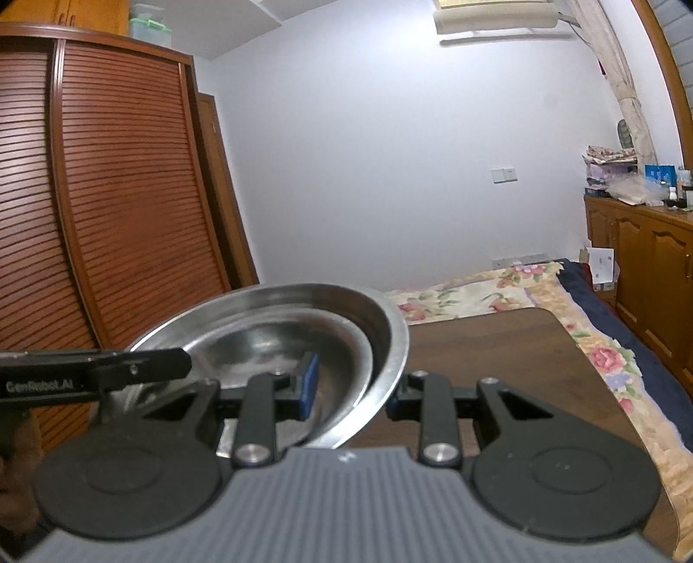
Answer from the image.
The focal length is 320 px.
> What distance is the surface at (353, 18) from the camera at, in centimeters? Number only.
164.8
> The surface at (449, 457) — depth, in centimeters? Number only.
5.2
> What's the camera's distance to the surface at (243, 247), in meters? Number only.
2.282
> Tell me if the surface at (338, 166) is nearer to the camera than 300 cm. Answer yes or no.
Yes.
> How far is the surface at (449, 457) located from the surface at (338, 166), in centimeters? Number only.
213.5
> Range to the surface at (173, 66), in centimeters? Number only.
105.7
